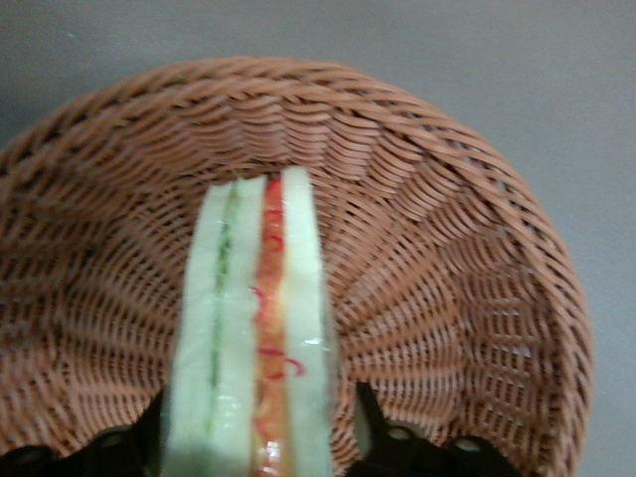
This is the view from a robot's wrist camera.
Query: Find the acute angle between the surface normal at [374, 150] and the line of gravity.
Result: 60°.
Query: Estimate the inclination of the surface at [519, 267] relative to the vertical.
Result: 23°.
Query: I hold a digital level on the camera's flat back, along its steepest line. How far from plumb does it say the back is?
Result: 81°.
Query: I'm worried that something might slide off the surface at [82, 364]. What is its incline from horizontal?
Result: 9°.
